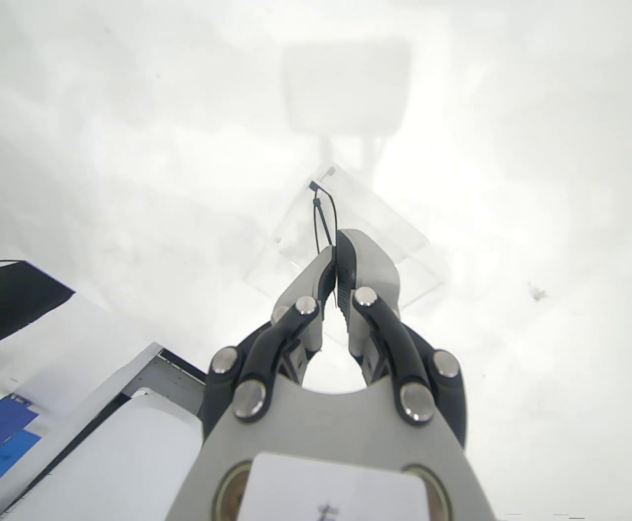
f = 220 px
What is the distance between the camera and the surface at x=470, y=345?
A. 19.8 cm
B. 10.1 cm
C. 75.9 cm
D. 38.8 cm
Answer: A
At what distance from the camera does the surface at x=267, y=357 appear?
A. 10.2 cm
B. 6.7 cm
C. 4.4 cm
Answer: B
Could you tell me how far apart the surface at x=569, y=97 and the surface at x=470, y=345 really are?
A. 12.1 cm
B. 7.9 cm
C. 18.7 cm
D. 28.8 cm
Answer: C
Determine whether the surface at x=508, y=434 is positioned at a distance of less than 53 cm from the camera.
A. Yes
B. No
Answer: A
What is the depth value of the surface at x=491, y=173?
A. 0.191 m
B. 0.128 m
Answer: B
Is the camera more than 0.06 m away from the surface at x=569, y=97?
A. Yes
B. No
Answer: A
